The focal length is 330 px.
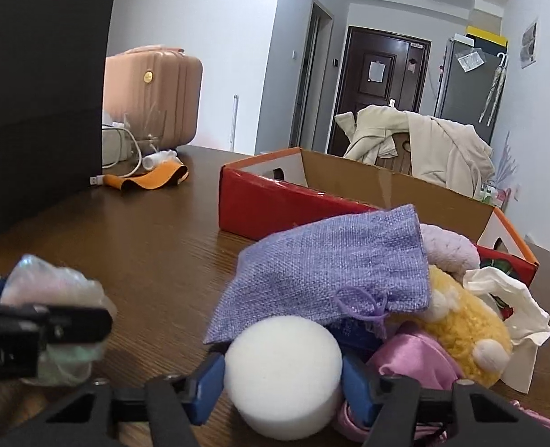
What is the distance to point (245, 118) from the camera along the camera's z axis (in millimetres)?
2833

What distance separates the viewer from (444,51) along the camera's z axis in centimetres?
360.4

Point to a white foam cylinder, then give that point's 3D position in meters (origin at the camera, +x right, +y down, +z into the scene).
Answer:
[284, 362], at (0.004, 0.053, 0.122)

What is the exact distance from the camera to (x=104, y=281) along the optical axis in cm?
24.7

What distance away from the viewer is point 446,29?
3.476 metres

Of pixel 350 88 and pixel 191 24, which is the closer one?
pixel 191 24

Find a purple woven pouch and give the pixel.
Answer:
(327,268)

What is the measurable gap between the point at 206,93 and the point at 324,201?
2930 millimetres

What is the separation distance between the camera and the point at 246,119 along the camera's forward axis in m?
2.837

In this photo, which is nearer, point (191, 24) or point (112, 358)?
point (112, 358)

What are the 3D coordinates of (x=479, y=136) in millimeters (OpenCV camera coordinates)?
(1724, -826, 2429)

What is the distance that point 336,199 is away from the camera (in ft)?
1.005

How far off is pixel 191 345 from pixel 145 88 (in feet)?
1.903

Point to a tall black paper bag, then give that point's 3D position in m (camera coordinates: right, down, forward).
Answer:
[25, 106], at (-0.304, -0.161, 0.311)

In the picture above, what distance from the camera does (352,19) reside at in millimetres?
3991

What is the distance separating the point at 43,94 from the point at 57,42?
0.074 m

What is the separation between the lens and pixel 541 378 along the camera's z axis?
0.618 feet

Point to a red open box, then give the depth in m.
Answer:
(282, 209), 0.328 m

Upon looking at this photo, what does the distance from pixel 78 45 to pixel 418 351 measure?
0.515m

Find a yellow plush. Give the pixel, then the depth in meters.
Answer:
(461,326), 0.161 meters

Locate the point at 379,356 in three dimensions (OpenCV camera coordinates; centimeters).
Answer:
(4.9, 6.0, 14.0)

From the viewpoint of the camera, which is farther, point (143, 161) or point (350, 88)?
point (350, 88)
